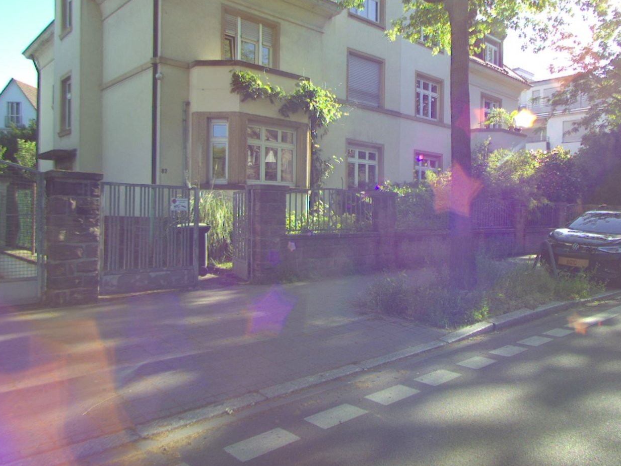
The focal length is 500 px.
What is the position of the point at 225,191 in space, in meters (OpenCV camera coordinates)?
(-2.25, -1.08, 13.41)

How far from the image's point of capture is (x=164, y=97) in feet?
43.2

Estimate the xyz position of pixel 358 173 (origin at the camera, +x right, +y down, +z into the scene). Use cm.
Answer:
(178, -215, 1840)

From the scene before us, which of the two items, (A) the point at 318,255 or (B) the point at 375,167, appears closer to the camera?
(A) the point at 318,255

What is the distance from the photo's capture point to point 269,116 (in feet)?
45.6

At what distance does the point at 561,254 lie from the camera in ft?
35.7

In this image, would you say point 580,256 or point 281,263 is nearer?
point 281,263

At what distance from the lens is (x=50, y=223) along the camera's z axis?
712 cm

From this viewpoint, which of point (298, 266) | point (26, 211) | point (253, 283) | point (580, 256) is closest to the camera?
point (26, 211)

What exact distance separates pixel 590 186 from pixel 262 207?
79.2ft

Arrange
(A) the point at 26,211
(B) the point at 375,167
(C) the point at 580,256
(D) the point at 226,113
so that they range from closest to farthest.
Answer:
(A) the point at 26,211
(C) the point at 580,256
(D) the point at 226,113
(B) the point at 375,167

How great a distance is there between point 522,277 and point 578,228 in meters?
3.56

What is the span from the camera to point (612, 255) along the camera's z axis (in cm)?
1021

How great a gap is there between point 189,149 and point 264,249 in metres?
4.76

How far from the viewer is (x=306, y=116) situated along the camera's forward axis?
1478 centimetres

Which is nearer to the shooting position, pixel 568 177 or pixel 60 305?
pixel 60 305

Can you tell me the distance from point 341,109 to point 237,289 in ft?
35.0

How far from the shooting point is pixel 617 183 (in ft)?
87.3

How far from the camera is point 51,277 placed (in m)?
7.03

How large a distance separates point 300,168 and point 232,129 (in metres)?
2.43

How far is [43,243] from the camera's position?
6996 mm

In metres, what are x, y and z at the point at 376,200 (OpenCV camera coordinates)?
(1.52, -0.71, 11.45)

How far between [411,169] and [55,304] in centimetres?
1558
